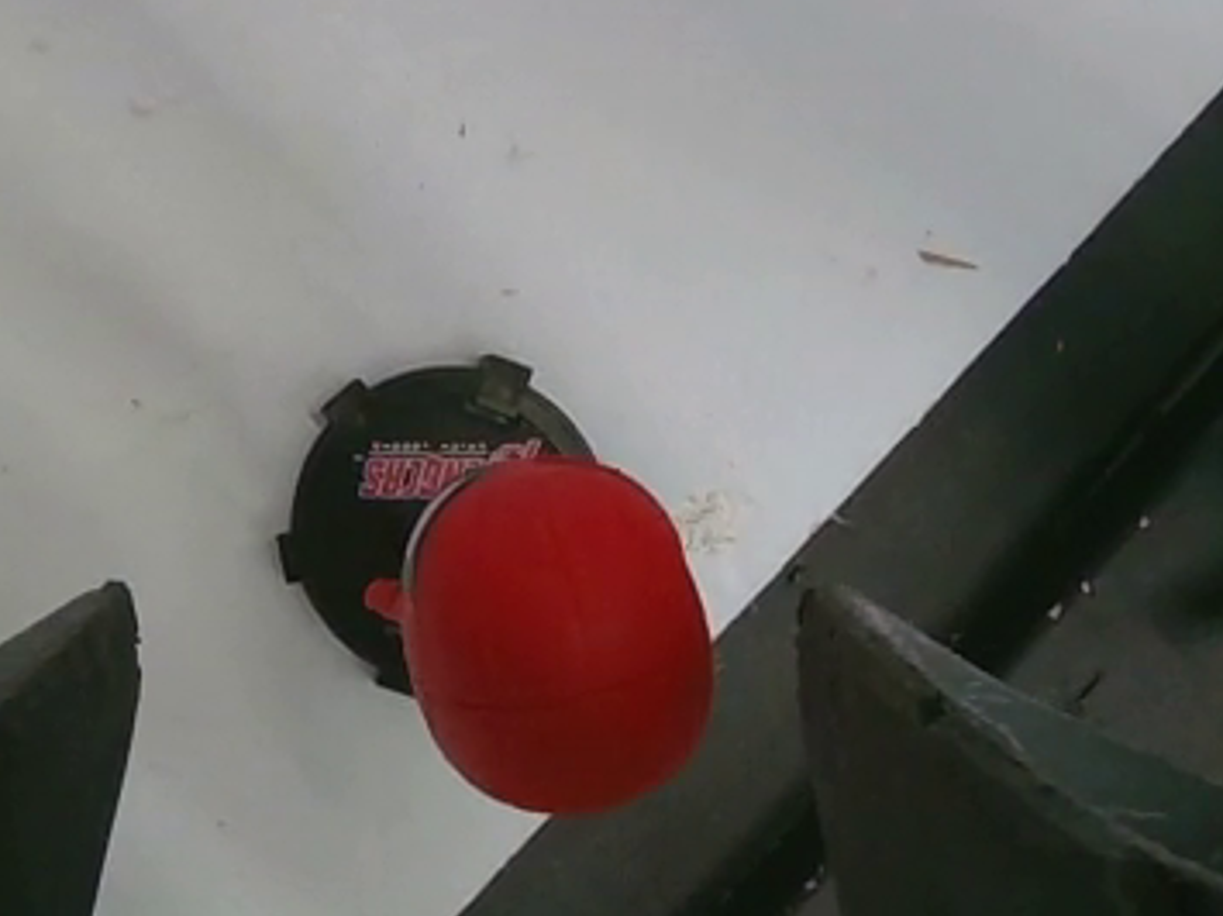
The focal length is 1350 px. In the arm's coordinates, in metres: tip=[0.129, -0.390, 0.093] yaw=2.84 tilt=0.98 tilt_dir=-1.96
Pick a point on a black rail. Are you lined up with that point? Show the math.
Black rail: at (742, 790)
Going straight down, the gripper lands at: (460, 624)
Error right in the picture ≈ 0.061 m
Error up in the picture ≈ -0.033 m
Picture right, in the arm's axes = (cos(yaw), sin(yaw)) = (cos(2.84), sin(2.84)) = (-0.955, 0.297)
Picture up, in the arm's axes = (-sin(yaw), cos(yaw)) = (-0.297, -0.955)
Move = error right × picture right + error up × picture up = 0.061 × (-0.955, 0.297) + (-0.033) × (-0.297, -0.955) = (-0.048, 0.050) m
Goal = tip + move = (0.129, -0.390) + (-0.048, 0.050) = (0.081, -0.340) m
Distance to move = √((-0.048)² + 0.050²) = 0.069 m
Lined up (within 0.02 m)? 0.069 ≥ 0.02, so no
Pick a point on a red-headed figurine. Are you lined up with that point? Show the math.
Red-headed figurine: at (549, 631)
Going straight down, the gripper lands at: (460, 624)
Error right in the picture ≈ 0.009 m
Error up in the picture ≈ 0.000 m
Picture right, in the arm's axes = (cos(yaw), sin(yaw)) = (cos(2.84), sin(2.84)) = (-0.955, 0.297)
Picture up, in the arm's axes = (-sin(yaw), cos(yaw)) = (-0.297, -0.955)
Move = error right × picture right + error up × picture up = 0.009 × (-0.955, 0.297) + 0.000 × (-0.297, -0.955) = (-0.009, 0.003) m
Goal = tip + move = (0.129, -0.390) + (-0.009, 0.003) = (0.120, -0.387) m
Distance to move = √((-0.009)² + 0.003²) = 0.009 m
Lined up (within 0.02 m)? 0.009 < 0.02, so yes
